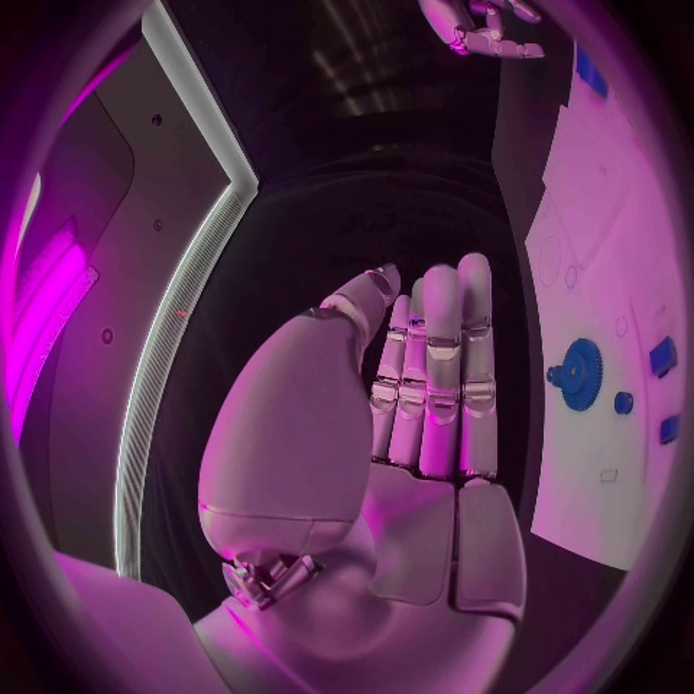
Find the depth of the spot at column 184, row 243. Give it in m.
Somewhere near 1.088 m.
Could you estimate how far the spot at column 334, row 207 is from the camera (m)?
Somewhere near 0.876 m.
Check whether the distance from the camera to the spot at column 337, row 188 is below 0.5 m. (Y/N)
N.
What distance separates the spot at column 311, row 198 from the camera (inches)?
Approximately 38.8 in.
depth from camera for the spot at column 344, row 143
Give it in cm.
Roughly 100.1 cm from the viewpoint.
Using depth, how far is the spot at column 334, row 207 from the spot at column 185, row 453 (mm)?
The distance is about 1303 mm.
